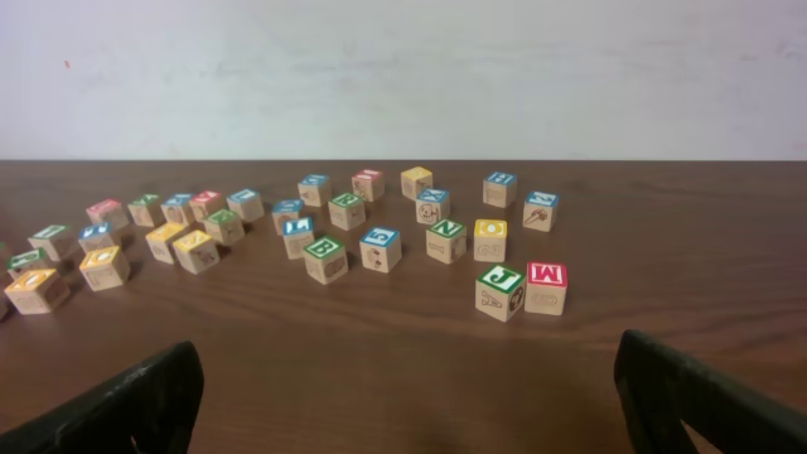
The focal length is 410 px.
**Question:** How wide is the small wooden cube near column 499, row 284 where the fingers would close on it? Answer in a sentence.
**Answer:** It measures about 4.2 cm.

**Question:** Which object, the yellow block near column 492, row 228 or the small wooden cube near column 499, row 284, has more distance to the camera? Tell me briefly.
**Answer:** The yellow block.

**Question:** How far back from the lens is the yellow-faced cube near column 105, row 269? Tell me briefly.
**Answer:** About 39.6 cm from the camera.

